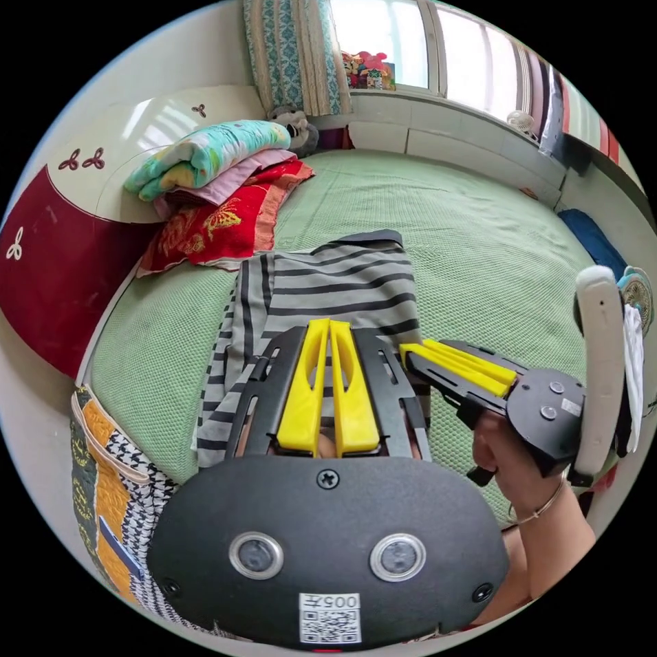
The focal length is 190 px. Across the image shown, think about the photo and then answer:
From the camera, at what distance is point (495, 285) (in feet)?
1.084

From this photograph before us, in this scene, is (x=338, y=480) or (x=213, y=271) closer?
(x=338, y=480)

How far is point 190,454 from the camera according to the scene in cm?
22.8

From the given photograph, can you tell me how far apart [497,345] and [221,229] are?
26.23 inches

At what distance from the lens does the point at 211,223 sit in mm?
421

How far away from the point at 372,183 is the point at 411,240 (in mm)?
432

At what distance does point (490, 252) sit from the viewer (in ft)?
1.255

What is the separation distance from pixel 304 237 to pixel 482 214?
65.4cm

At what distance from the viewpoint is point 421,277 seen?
35.0 centimetres

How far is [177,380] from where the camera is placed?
29.3 centimetres

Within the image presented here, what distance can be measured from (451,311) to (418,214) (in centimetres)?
35.4

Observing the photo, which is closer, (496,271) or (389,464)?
(389,464)

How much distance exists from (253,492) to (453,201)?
0.871 metres

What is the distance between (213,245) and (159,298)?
21.6 cm

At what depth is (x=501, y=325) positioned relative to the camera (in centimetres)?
28.4

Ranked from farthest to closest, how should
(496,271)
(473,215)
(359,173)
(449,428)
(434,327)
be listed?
1. (359,173)
2. (473,215)
3. (496,271)
4. (434,327)
5. (449,428)

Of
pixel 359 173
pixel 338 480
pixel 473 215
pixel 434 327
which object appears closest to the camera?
pixel 338 480

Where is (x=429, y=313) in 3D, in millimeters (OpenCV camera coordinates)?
(175, -27, 307)

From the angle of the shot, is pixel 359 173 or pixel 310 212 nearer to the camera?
pixel 310 212

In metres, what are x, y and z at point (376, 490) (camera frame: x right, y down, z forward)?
(0.014, 0.047, 0.043)

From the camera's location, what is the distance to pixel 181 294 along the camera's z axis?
412 mm

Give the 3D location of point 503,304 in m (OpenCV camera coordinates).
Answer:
(0.367, -0.053, 0.304)

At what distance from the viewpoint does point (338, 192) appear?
60.6cm
